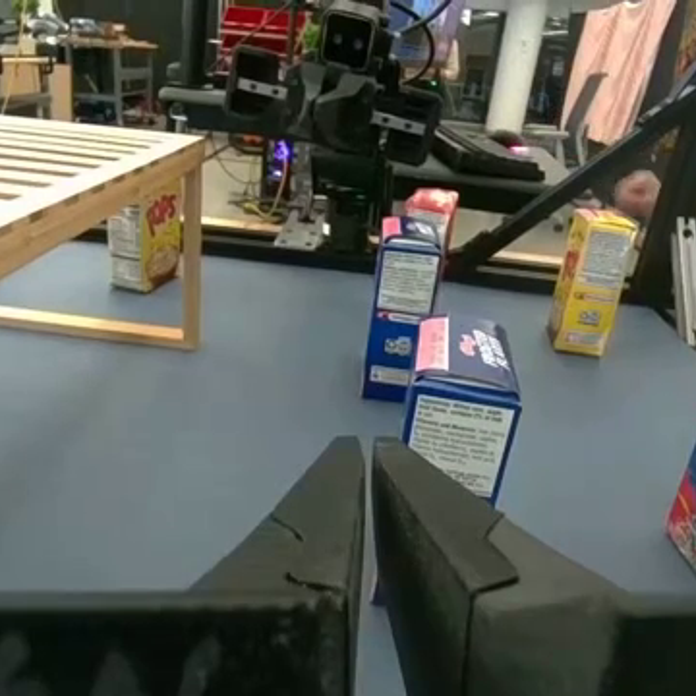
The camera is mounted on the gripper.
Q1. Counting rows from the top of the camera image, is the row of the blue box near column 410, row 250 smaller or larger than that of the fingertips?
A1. smaller

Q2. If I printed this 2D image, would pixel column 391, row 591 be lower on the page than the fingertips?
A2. yes

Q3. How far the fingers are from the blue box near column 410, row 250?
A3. 32.6 centimetres

